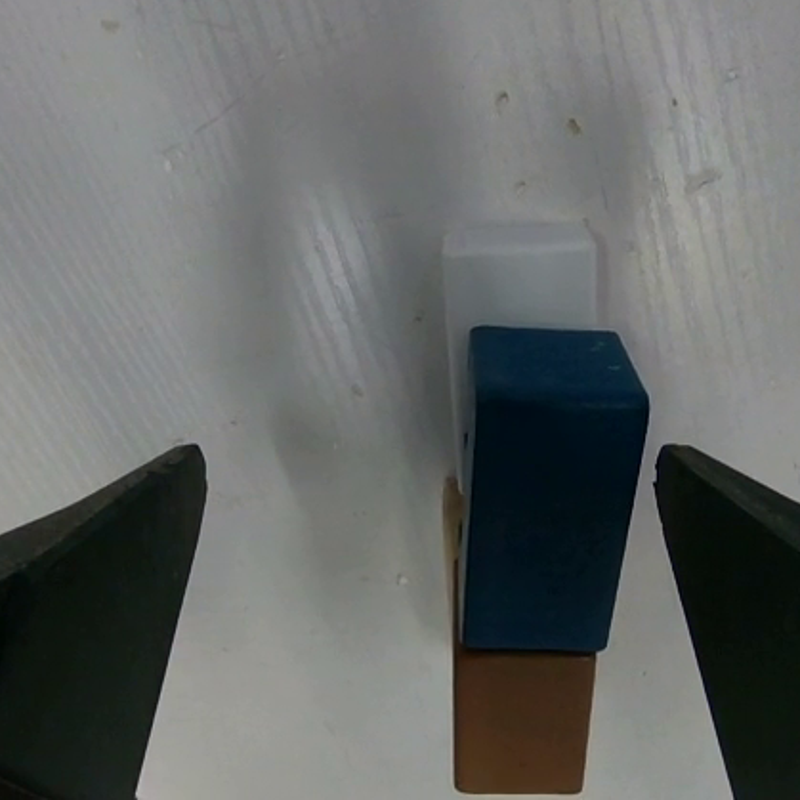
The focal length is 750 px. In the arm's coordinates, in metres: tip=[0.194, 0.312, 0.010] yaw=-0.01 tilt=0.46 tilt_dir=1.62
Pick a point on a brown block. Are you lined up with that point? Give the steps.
Brown block: at (524, 705)
Where the gripper would land: (440, 385)
Error right in the image ≈ 0.018 m
Error up in the image ≈ -0.050 m
Image right, in the arm's axes = (cos(yaw), sin(yaw)) = (cos(-0.01), sin(-0.01)) = (1.000, -0.010)
Image up, in the arm's axes = (-sin(yaw), cos(yaw)) = (0.010, 1.000)
Move = error right × image right + error up × image up = 0.018 × (1.000, -0.010) + (-0.050) × (0.010, 1.000) = (0.017, -0.050) m
Target = tip + move = (0.194, 0.312) + (0.017, -0.050) = (0.211, 0.262) m
Distance to move = √(0.017² + (-0.050)²) = 0.053 m
Lined up (within 0.02 m)? 0.053 ≥ 0.02, so no
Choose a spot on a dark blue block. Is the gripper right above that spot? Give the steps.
Dark blue block: at (556, 428)
Where the gripper would land: (440, 385)
Error right in the image ≈ 0.021 m
Error up in the image ≈ 0.015 m (measured in the arm's xy plane; from this camera angle, the point appears below the landing spot)
Image right, in the arm's axes = (cos(yaw), sin(yaw)) = (cos(-0.01), sin(-0.01)) = (1.000, -0.010)
Image up, in the arm's axes = (-sin(yaw), cos(yaw)) = (0.010, 1.000)
Move = error right × image right + error up × image up = 0.021 × (1.000, -0.010) + 0.015 × (0.010, 1.000) = (0.021, 0.015) m
Target = tip + move = (0.194, 0.312) + (0.021, 0.015) = (0.215, 0.327) m
Distance to move = √(0.021² + 0.015²) = 0.026 m
Lined up (within 0.02 m)? 0.026 ≥ 0.02, so no
